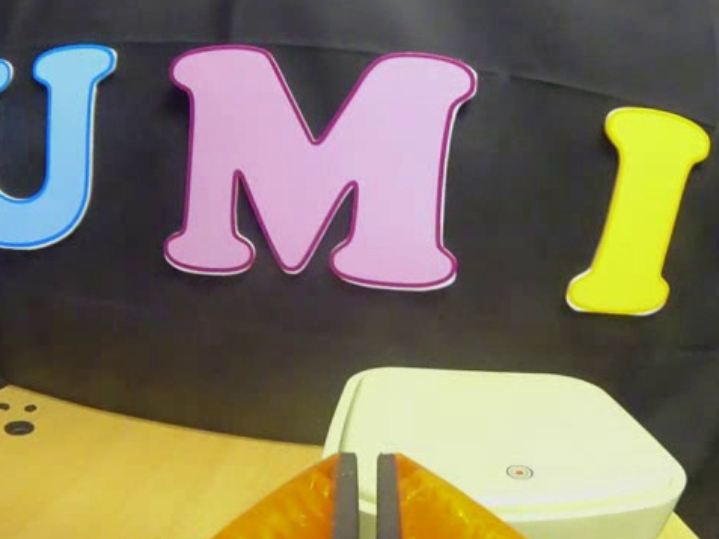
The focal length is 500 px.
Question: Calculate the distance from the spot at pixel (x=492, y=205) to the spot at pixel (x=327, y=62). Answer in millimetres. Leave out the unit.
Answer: 262

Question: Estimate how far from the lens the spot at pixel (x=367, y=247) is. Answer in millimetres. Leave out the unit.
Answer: 559

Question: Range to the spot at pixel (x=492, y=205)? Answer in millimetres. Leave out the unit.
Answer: 534

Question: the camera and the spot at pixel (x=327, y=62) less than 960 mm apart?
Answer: yep

